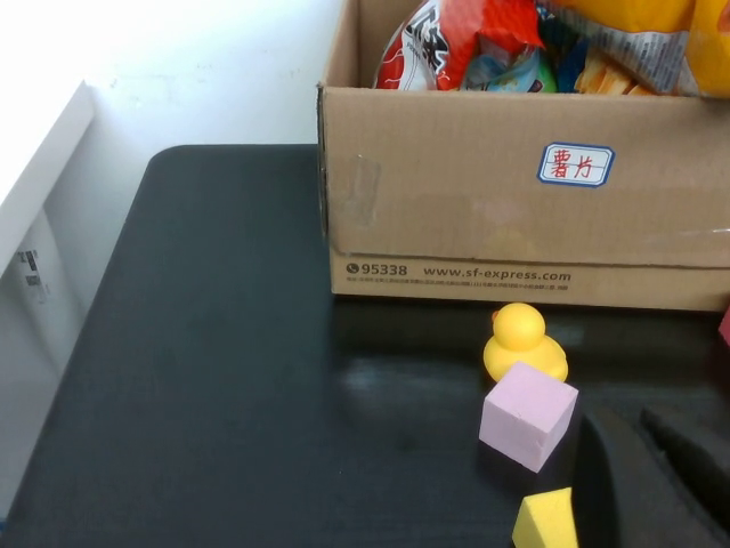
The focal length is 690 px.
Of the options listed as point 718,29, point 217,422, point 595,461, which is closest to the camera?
point 595,461

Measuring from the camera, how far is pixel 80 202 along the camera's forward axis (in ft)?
2.328

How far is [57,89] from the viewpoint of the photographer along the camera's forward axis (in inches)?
24.19

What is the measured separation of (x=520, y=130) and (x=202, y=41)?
1.102 feet

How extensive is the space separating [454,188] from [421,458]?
0.520ft

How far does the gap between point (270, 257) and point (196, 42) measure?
0.712ft

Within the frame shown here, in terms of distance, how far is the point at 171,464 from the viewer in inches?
14.96

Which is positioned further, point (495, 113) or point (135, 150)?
point (135, 150)

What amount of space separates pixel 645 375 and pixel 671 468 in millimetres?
366

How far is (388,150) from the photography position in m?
0.398

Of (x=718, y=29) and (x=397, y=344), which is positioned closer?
(x=718, y=29)

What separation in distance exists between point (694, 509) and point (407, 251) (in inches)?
14.55

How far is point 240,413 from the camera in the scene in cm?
40.7

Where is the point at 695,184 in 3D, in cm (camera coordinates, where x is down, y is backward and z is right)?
(-5.8, -40.2, 19.3)

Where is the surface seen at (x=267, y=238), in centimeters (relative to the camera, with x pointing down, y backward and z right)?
(-3.6, -54.3, -7.4)

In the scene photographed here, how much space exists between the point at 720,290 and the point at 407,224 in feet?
0.700

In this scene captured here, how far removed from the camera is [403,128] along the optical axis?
1.274 ft

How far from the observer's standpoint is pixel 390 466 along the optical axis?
37.8cm

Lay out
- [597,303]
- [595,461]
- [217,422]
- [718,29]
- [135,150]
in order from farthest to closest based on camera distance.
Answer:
[135,150] → [597,303] → [217,422] → [718,29] → [595,461]

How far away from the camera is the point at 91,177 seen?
2.265 feet

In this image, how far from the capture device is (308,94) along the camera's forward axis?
63.0 cm

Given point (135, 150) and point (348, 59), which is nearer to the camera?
point (348, 59)

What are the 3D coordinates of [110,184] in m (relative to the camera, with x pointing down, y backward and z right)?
(-0.100, -0.695, -0.252)
